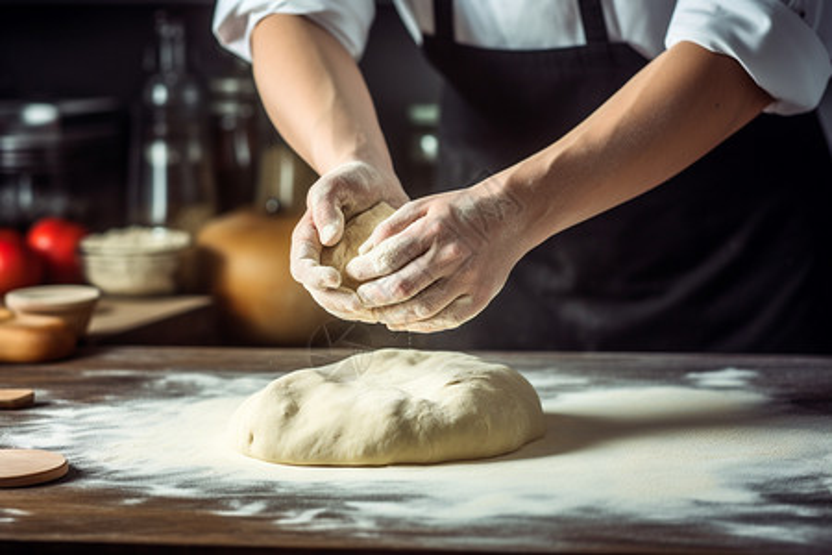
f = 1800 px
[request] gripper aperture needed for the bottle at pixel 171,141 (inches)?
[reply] 4.0 in
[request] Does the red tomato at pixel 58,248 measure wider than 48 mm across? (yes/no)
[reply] yes
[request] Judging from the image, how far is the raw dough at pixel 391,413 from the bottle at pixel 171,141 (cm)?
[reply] 101.2 cm
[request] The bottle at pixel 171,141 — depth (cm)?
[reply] 242.5 cm
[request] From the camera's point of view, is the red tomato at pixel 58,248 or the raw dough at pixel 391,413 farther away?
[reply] the red tomato
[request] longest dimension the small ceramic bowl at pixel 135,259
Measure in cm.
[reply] 12.1 cm
